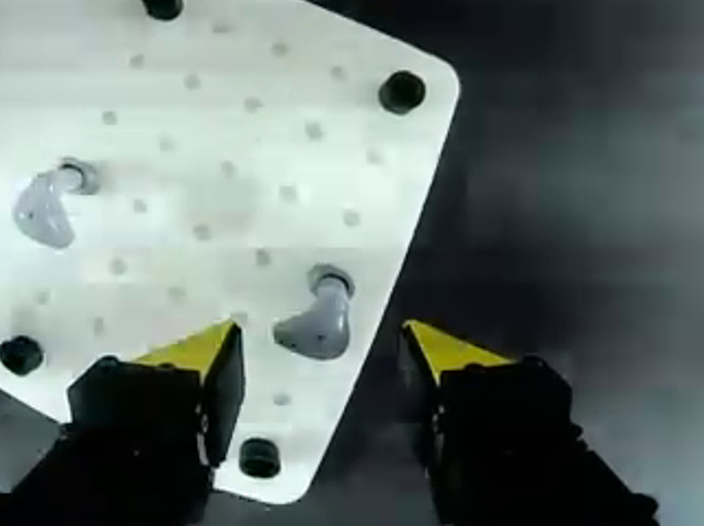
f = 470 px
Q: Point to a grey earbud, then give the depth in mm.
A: (314, 316), 108 mm
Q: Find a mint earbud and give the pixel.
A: I can't find the mint earbud in this picture.
